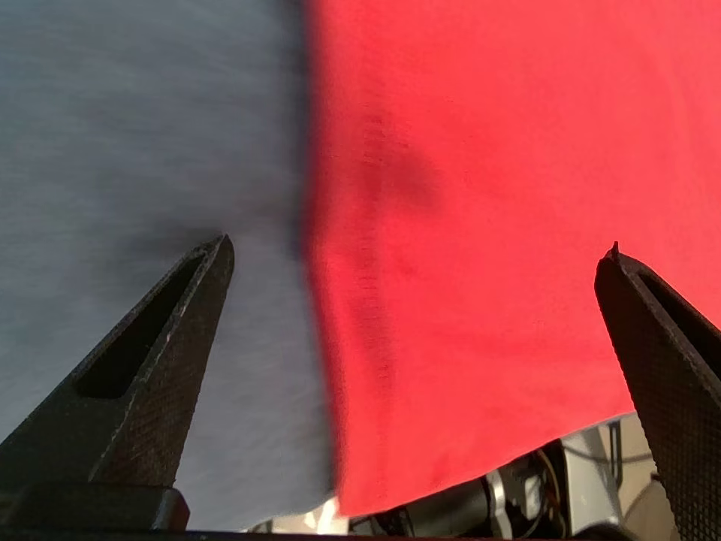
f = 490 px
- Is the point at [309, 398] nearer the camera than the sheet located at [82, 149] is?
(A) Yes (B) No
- B
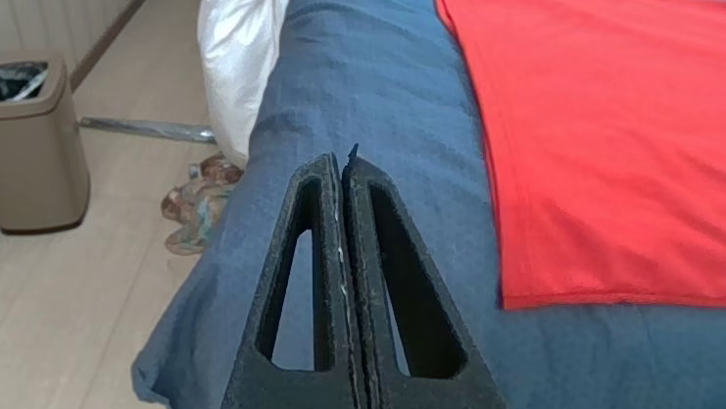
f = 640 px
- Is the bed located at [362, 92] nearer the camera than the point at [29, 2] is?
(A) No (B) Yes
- B
